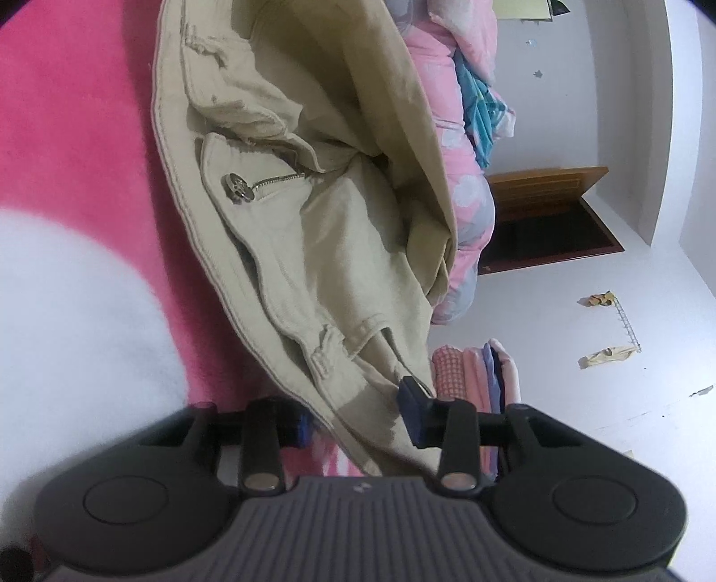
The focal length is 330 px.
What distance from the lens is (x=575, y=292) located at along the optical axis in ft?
6.098

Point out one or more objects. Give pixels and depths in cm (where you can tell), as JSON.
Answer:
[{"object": "pink blanket", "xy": [67, 134]}, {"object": "brown wooden door", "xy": [546, 215], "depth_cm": 251.1}]

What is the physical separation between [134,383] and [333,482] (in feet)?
0.203

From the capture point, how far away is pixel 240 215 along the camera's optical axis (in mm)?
125

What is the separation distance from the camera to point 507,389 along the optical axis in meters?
0.625

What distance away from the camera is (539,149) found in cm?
226.3

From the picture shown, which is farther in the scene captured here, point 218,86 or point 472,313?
point 472,313

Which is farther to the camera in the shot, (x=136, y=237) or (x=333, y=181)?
(x=333, y=181)

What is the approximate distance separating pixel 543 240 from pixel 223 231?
2.724m

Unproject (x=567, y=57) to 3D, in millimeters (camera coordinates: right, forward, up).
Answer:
(1577, 1612, 1904)

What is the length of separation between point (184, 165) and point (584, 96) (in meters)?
3.031

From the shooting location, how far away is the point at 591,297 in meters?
1.779

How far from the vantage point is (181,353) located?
10.0 centimetres

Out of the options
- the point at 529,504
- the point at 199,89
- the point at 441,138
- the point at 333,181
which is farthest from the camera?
the point at 441,138

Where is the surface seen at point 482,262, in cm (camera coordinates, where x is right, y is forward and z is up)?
(89.4, 231.0, 33.4)

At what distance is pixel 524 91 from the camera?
1.922 metres

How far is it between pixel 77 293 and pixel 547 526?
11.3 cm

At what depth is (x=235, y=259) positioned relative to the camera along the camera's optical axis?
0.117 m
